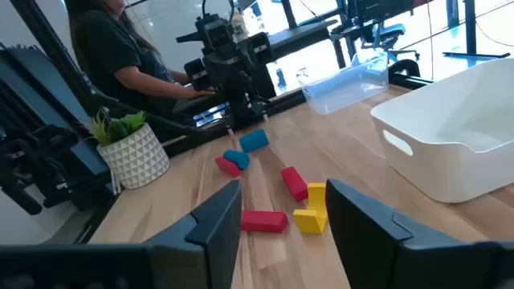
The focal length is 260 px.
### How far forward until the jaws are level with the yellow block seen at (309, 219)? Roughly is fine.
16 cm

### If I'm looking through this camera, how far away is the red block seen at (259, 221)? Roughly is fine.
35 cm

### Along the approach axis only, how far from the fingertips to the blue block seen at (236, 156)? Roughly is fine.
39 cm

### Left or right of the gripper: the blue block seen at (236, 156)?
left

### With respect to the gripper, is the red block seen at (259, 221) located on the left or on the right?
left

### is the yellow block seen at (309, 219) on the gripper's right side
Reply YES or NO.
YES

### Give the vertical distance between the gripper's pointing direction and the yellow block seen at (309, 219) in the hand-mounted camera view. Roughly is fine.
down by 13 cm

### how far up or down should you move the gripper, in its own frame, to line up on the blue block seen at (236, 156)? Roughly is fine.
down by 15 cm

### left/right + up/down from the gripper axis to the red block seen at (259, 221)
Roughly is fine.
left by 1 cm, down by 16 cm

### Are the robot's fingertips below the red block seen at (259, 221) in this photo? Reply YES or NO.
NO

